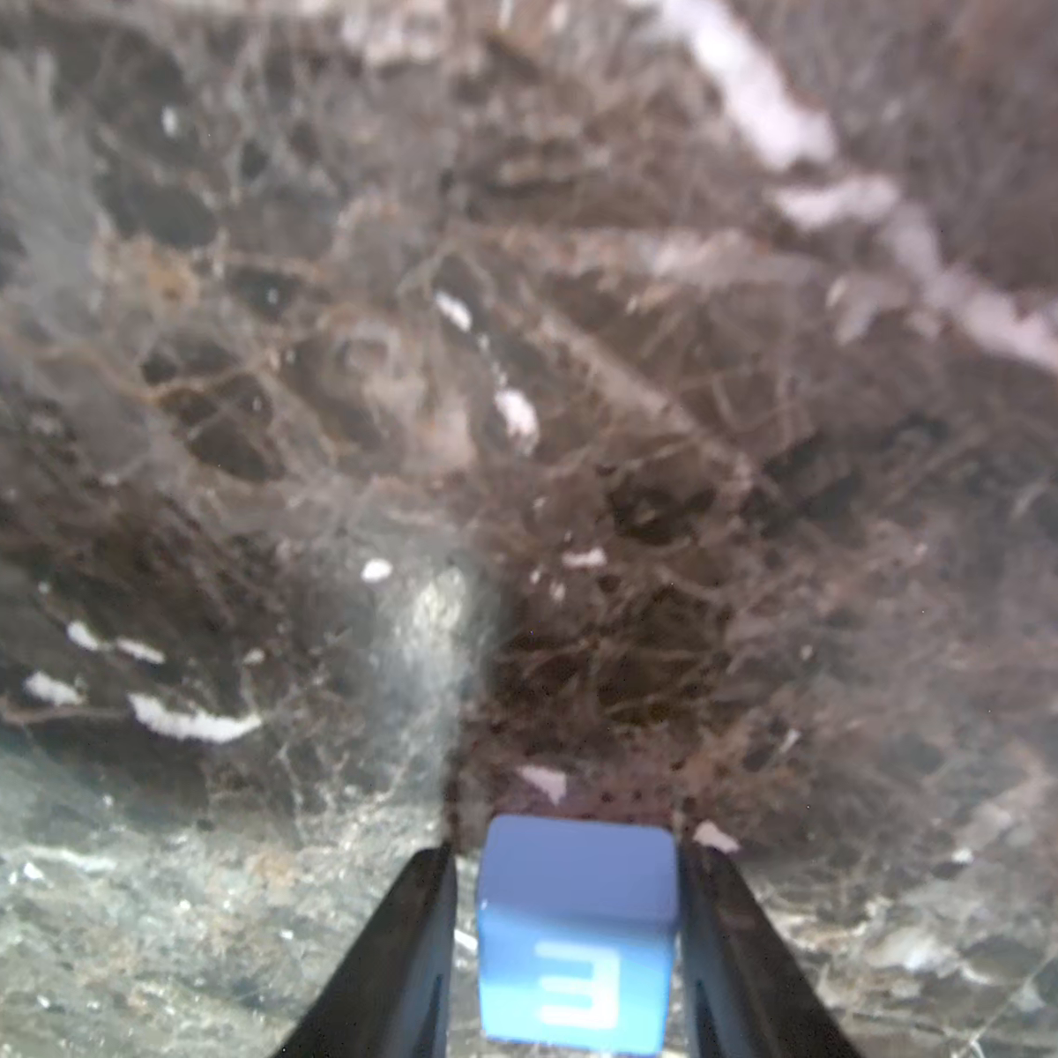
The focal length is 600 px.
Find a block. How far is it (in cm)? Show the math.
Position in the image: (573, 883)
Opposite edges: (477, 926), (675, 943)
Span in the image = √((675 − 477)² + (943 − 926)²) = 199 px
Actual span ≈ 2.7 cm
Depth = focal length × actual span / span in the image = 600 × 2.7 / 199 = 8.1 cm
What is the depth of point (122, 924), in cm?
11.8
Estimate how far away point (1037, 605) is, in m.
0.078
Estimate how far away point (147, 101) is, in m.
0.065
